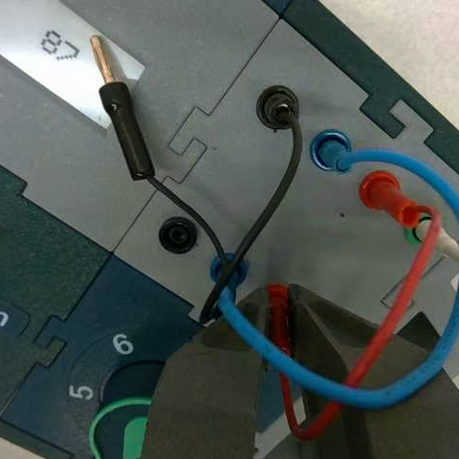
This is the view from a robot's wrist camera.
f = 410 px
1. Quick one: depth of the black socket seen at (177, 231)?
About 14.8 centimetres.
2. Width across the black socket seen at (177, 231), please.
About 1.3 centimetres.
